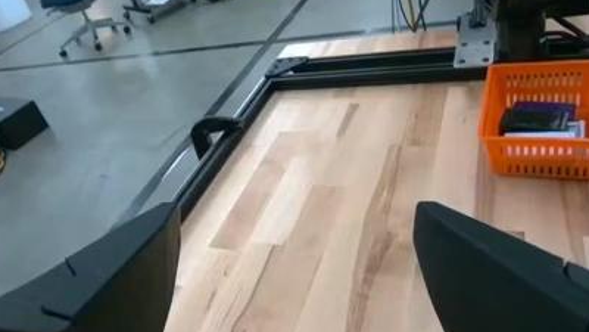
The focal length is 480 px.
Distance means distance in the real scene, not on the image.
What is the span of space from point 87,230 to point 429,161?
1.957 meters

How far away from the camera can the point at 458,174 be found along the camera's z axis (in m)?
0.527

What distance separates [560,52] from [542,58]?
42mm

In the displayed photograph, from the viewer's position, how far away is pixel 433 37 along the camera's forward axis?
787 mm

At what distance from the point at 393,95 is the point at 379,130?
3.59 inches

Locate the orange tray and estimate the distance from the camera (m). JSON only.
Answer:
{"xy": [545, 120], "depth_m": 0.510}

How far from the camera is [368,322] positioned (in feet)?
1.340

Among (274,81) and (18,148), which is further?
(18,148)

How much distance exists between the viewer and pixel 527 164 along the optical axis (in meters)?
0.486

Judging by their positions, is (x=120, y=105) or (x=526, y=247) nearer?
(x=526, y=247)

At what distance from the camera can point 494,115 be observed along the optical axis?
1.795 feet

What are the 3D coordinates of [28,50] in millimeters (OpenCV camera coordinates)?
(-2809, -1208, 4748)

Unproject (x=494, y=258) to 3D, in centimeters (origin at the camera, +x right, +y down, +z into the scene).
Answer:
(3.2, 1.5, 8.1)

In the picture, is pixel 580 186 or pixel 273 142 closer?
pixel 580 186

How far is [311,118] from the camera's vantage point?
69.4cm

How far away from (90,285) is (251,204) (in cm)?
50.3

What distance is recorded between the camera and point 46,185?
2576 mm

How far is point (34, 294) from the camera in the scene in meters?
0.062
